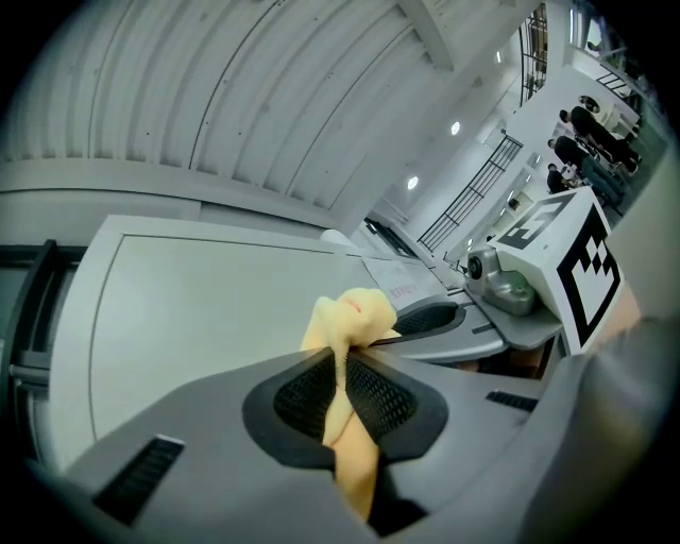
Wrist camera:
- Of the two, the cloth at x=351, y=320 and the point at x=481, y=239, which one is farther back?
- The point at x=481, y=239
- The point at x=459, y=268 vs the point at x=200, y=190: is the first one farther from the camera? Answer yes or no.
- Yes
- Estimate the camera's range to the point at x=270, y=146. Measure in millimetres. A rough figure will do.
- 867 mm
